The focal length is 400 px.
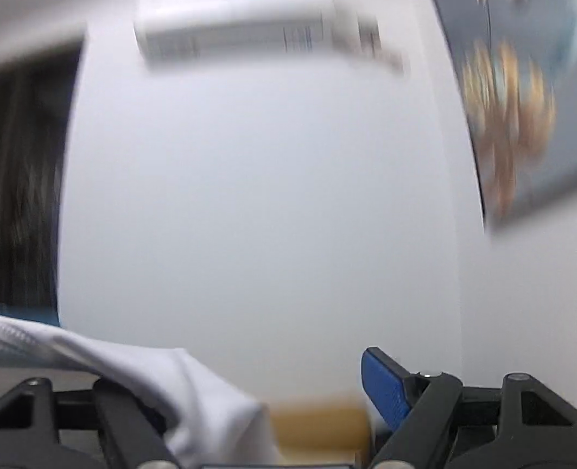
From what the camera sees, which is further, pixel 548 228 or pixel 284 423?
pixel 284 423

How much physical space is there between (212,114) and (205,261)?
58.7 centimetres

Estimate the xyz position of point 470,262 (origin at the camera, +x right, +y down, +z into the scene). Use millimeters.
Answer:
(618, 89, 1266)

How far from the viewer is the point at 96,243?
146.6cm

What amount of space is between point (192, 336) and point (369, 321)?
2.065ft

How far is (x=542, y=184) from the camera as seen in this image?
0.80 meters

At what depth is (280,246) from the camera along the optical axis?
142.7 cm

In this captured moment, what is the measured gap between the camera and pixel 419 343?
4.373 ft

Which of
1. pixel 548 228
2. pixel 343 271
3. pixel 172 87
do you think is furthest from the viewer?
pixel 172 87

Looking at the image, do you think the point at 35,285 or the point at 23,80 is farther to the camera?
the point at 23,80

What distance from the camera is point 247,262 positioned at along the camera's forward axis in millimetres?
1421

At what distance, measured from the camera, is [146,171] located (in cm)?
150.9

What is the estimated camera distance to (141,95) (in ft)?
5.18

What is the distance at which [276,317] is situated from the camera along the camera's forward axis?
137.8cm

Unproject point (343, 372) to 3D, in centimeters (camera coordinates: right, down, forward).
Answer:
(19.3, 47.2, 132.6)

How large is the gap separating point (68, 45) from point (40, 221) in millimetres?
905

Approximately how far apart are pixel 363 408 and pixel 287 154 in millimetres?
957

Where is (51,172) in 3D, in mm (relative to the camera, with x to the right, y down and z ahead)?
(-1088, -301, 1622)

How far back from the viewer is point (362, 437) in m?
1.18

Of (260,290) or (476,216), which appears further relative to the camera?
(260,290)

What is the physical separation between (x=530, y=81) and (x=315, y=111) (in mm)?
881

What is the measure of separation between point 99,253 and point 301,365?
34.79 inches

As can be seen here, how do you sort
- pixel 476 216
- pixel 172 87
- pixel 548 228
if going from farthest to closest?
pixel 172 87 → pixel 476 216 → pixel 548 228
